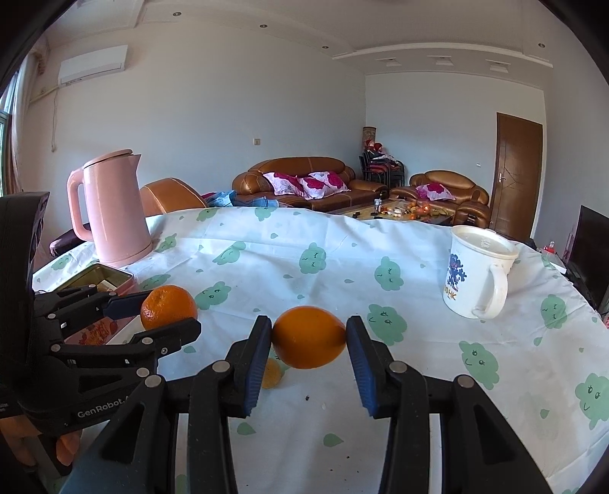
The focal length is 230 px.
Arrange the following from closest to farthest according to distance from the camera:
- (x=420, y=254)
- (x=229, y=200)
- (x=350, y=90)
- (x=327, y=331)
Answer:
(x=327, y=331), (x=420, y=254), (x=229, y=200), (x=350, y=90)

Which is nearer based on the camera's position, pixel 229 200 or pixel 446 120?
pixel 229 200

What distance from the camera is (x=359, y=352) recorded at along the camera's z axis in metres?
0.093

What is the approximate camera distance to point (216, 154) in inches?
93.44

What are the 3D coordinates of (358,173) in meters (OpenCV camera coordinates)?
(0.978, -1.676, 4.139)

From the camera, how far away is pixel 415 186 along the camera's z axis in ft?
10.856

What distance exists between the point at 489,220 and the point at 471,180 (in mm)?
797

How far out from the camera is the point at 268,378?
16.5 centimetres

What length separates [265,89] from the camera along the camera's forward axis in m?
2.453

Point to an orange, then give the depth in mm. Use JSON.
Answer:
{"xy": [309, 336], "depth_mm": 111}

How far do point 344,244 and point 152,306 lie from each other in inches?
11.72

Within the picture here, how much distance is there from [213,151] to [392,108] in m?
3.382

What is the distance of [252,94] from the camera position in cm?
237.1

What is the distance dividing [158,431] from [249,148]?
3.074m

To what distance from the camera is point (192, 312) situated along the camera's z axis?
15.6 cm

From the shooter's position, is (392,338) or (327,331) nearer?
(327,331)

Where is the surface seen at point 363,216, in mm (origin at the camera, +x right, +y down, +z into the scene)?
(450, -364, 1800)

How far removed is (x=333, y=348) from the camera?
113 mm
